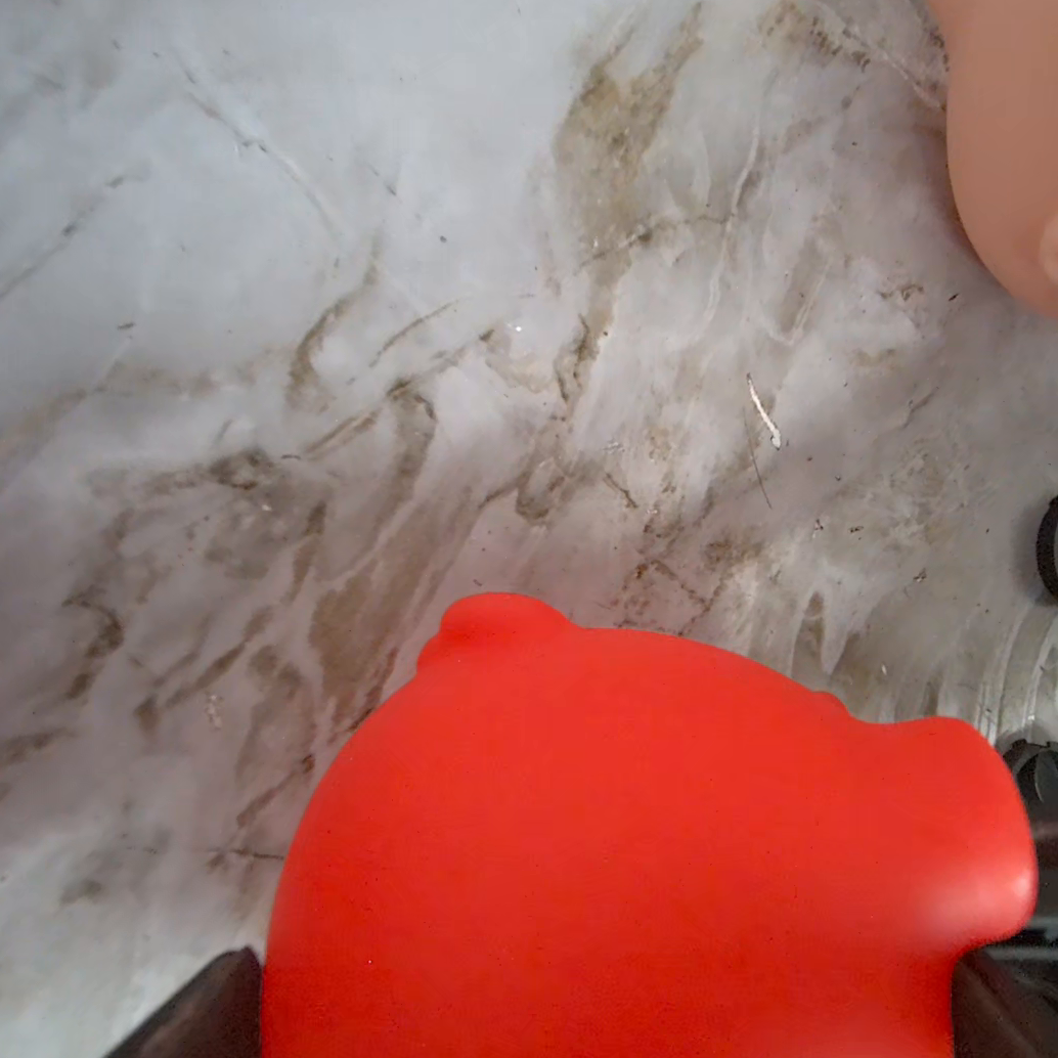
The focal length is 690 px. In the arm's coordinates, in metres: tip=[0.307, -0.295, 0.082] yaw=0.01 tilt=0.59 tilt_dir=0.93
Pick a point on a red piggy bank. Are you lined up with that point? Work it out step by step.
Red piggy bank: at (642, 889)
Where the gripper would land: (606, 982)
Gap right in the image ≈ -0.003 m
Gap up in the image ≈ 0.019 m
Image right, in the arm's axes = (cos(yaw), sin(yaw)) = (cos(0.01), sin(0.01)) = (1.000, 0.010)
Image up, in the arm's axes = (-sin(yaw), cos(yaw)) = (-0.010, 1.000)
Move = gap right · image right + gap up · image up = -0.003 · (1.000, 0.010) + 0.019 · (-0.010, 1.000) = (-0.003, 0.019) m
New position = tip + move = (0.307, -0.295) + (-0.003, 0.019) = (0.304, -0.276) m
Distance to move = √((-0.003)² + 0.019²) = 0.019 m
Lined up (within 0.02 m)? 0.019 < 0.02, so yes
